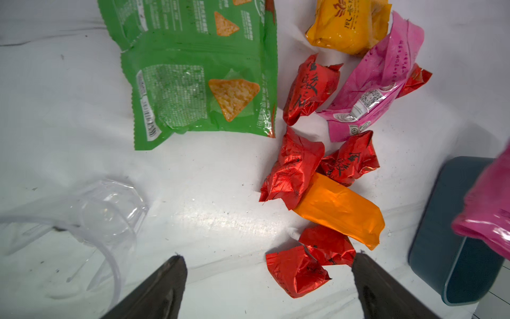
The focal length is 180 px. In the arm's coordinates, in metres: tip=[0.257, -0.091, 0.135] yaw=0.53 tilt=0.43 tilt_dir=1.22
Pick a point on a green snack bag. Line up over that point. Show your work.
Green snack bag: pixel (199, 58)
Where the gripper would land: (225, 185)
Gap right in the picture ≈ -0.022 m
Gap up in the picture ≈ 0.111 m
Picture right, in the arm's axes = (cos(yaw), sin(yaw)) = (cos(0.53), sin(0.53)) = (0.863, 0.506)
Picture up, in the arm's axes = (-sin(yaw), cos(yaw)) = (-0.506, 0.863)
Move = gap right × picture right + gap up × picture up = -0.022 × (0.863, 0.506) + 0.111 × (-0.506, 0.863) = (-0.075, 0.085) m
New position = tip + move = (0.257, -0.091) + (-0.075, 0.085) = (0.182, -0.006) m
Distance to move = √((-0.075)² + 0.085²) = 0.113 m
Already lined up (within 0.02 m)? 0.113 ≥ 0.02, so no
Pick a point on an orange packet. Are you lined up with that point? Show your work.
Orange packet: pixel (332, 206)
Where the gripper would land: (225, 185)
Gap right in the picture ≈ 0.117 m
Gap up in the picture ≈ -0.026 m
Picture right, in the arm's axes = (cos(yaw), sin(yaw)) = (cos(0.53), sin(0.53)) = (0.863, 0.506)
Picture up, in the arm's axes = (-sin(yaw), cos(yaw)) = (-0.506, 0.863)
Move = gap right × picture right + gap up × picture up = 0.117 × (0.863, 0.506) + (-0.026) × (-0.506, 0.863) = (0.114, 0.037) m
New position = tip + move = (0.257, -0.091) + (0.114, 0.037) = (0.371, -0.054) m
Distance to move = √(0.114² + 0.037²) = 0.120 m
Lined up (within 0.02 m)? 0.120 ≥ 0.02, so no
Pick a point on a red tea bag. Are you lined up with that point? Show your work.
Red tea bag: pixel (296, 270)
Where the gripper would land: (225, 185)
Gap right in the picture ≈ 0.076 m
Gap up in the picture ≈ -0.100 m
Picture right, in the arm's axes = (cos(yaw), sin(yaw)) = (cos(0.53), sin(0.53)) = (0.863, 0.506)
Picture up, in the arm's axes = (-sin(yaw), cos(yaw)) = (-0.506, 0.863)
Move = gap right × picture right + gap up × picture up = 0.076 × (0.863, 0.506) + (-0.100) × (-0.506, 0.863) = (0.116, -0.048) m
New position = tip + move = (0.257, -0.091) + (0.116, -0.048) = (0.373, -0.139) m
Distance to move = √(0.116² + (-0.048)²) = 0.126 m
Lined up (within 0.02 m)? 0.126 ≥ 0.02, so no
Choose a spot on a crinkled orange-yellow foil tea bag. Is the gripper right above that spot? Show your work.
Crinkled orange-yellow foil tea bag: pixel (349, 27)
Where the gripper would land: (225, 185)
Gap right in the picture ≈ 0.123 m
Gap up in the picture ≈ 0.153 m
Picture right, in the arm's axes = (cos(yaw), sin(yaw)) = (cos(0.53), sin(0.53)) = (0.863, 0.506)
Picture up, in the arm's axes = (-sin(yaw), cos(yaw)) = (-0.506, 0.863)
Move = gap right × picture right + gap up × picture up = 0.123 × (0.863, 0.506) + 0.153 × (-0.506, 0.863) = (0.029, 0.194) m
New position = tip + move = (0.257, -0.091) + (0.029, 0.194) = (0.286, 0.103) m
Distance to move = √(0.029² + 0.194²) = 0.196 m
Lined up (within 0.02 m)? 0.196 ≥ 0.02, so no
